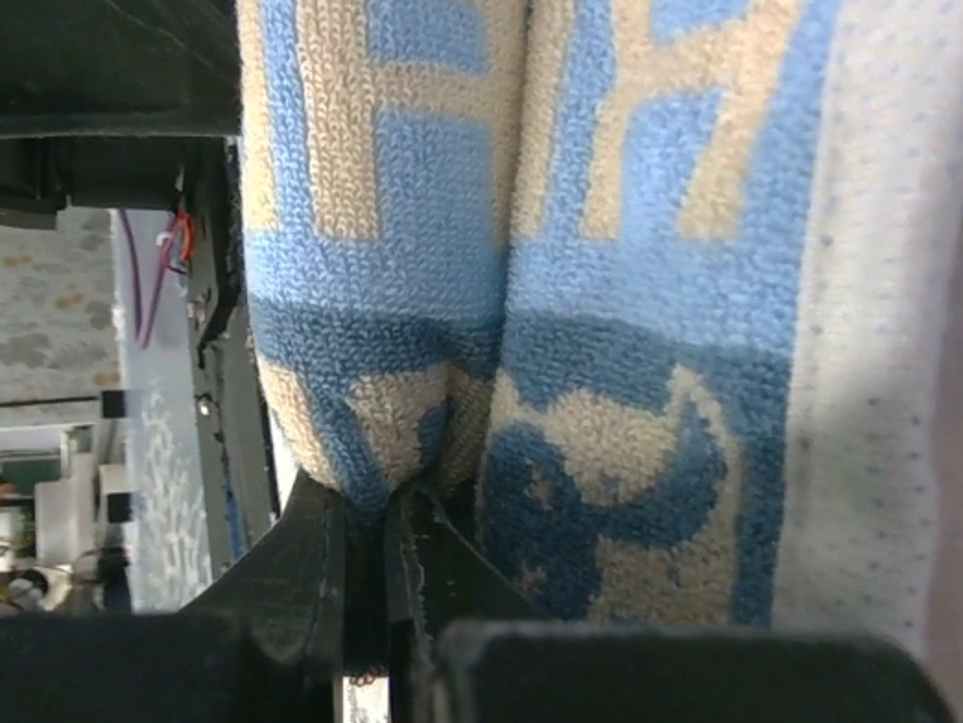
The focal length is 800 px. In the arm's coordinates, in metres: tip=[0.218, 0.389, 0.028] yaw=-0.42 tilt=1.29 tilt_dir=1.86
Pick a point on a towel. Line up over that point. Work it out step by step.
Towel: at (694, 176)
Spot straight below the gripper: (373, 464)
Offset right in the image ~ 0.070 m
Offset up in the image ~ 0.042 m
Image right, in the arm's axes = (cos(yaw), sin(yaw)) = (cos(-0.42), sin(-0.42)) = (0.913, -0.408)
Image up, in the arm's axes = (-sin(yaw), cos(yaw)) = (0.408, 0.913)
Move = offset right * image right + offset up * image up = 0.070 * (0.913, -0.408) + 0.042 * (0.408, 0.913) = (0.081, 0.010) m
Goal = tip + move = (0.218, 0.389) + (0.081, 0.010) = (0.299, 0.399) m
Length of the move = sqrt(0.081**2 + 0.010**2) = 0.082 m
Lined up before the move (within 0.02 m)? 0.082 >= 0.02, so no
